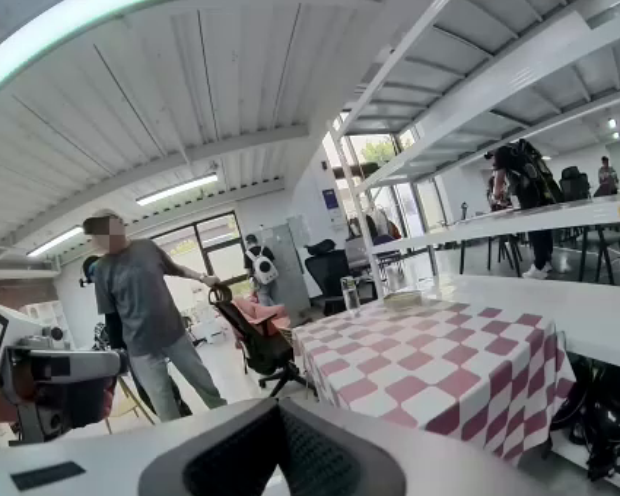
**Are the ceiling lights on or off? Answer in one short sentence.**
The ceiling lights are on.

**closest to cam between the spot at pixel 264,288 and the table at 450,350?**
the table at 450,350

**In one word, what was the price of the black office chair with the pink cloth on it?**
Unknown

**What distance is there between the table at 450,350 and the spot at pixel 76,378?**
0.70 meters

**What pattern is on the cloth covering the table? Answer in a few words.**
Red and white checks

